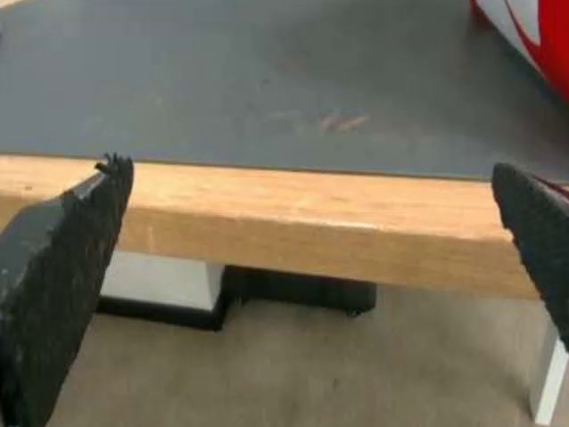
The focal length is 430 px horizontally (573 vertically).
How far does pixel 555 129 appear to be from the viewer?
0.793 ft

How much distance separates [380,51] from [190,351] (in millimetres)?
1021

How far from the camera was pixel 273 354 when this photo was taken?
1.200 m

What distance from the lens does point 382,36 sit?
373 millimetres

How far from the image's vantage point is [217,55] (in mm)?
372

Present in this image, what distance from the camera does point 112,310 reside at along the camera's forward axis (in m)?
1.343

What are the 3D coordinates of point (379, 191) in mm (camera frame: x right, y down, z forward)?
(48, -9, 219)

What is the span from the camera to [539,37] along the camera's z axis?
0.222m

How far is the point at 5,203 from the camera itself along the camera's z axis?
25.1 centimetres

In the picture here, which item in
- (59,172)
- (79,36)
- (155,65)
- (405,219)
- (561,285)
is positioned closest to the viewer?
(561,285)

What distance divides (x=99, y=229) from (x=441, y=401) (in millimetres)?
1099

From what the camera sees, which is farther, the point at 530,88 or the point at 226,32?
the point at 226,32

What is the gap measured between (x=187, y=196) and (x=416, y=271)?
0.118 m

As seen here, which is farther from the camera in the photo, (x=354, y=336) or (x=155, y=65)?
(x=354, y=336)

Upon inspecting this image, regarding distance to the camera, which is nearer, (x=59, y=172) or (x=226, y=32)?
(x=59, y=172)

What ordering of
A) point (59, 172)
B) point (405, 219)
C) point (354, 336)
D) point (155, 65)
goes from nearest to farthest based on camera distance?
point (405, 219)
point (59, 172)
point (155, 65)
point (354, 336)

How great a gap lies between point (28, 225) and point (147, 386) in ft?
3.815

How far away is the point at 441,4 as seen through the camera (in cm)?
42.6

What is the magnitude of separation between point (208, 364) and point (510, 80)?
41.05 inches

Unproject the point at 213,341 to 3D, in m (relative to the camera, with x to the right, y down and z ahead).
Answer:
(-0.200, 0.271, 1.247)

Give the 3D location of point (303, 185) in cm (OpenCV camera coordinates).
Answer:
(1.0, -1.1, 22.8)

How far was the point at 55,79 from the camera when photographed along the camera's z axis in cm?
36.0

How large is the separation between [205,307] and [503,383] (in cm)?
79.5
